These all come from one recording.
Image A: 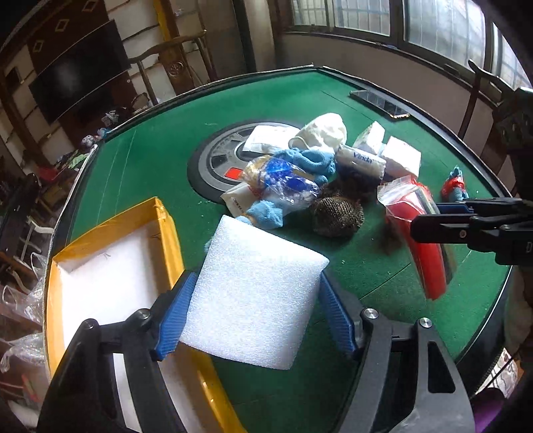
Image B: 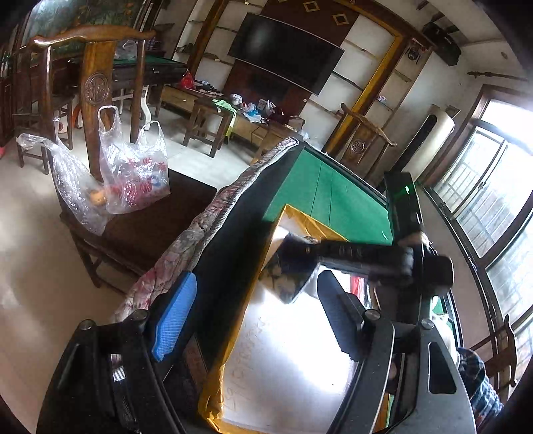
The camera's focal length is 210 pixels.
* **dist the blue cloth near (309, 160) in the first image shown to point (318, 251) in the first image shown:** 10.4 centimetres.
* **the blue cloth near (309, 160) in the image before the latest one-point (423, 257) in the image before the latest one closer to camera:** Point (423, 257) in the image before the latest one.
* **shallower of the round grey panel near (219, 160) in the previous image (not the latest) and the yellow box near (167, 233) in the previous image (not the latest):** The yellow box.
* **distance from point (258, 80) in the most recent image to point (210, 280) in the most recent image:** 259.4 centimetres.
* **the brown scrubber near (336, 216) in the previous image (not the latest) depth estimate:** 18.0 centimetres.
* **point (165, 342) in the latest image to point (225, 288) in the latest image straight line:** 16.1 centimetres.
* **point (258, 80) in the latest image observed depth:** 211.4 centimetres.
